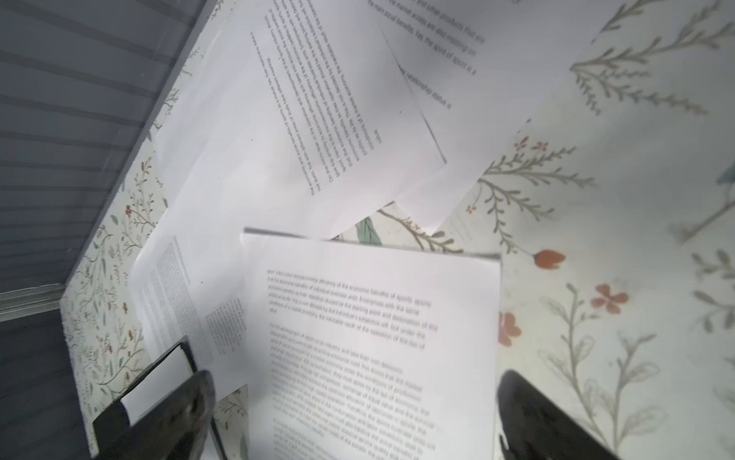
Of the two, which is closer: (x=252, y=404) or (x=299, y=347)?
(x=299, y=347)

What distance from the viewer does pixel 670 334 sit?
0.388 feet

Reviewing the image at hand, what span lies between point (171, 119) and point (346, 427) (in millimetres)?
340

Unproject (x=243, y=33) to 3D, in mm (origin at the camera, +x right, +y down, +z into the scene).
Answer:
(-105, -156, 236)

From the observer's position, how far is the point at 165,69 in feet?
1.104

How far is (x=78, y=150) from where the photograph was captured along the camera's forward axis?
0.380m

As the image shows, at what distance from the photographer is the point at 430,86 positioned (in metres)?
0.159

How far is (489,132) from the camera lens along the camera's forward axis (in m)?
0.145

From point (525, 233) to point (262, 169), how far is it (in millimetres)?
199

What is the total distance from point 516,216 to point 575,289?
0.128ft

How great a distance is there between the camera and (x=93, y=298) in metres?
0.513

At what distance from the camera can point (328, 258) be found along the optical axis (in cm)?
20.9

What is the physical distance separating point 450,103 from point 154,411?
16.8 cm

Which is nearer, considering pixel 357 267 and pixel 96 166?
pixel 357 267

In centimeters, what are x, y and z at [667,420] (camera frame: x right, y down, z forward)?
(12.1, 7.2, 12.1)

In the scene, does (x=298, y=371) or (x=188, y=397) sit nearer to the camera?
(x=188, y=397)

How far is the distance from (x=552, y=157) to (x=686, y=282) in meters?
0.066

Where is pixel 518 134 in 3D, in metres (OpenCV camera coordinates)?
(0.072, -0.043, 0.139)

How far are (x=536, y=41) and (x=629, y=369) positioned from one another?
5.53 inches

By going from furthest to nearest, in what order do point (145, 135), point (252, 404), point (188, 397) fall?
point (145, 135) → point (252, 404) → point (188, 397)

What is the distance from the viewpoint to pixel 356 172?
0.190m

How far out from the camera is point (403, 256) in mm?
177

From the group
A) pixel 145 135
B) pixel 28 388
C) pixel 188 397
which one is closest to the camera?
pixel 188 397
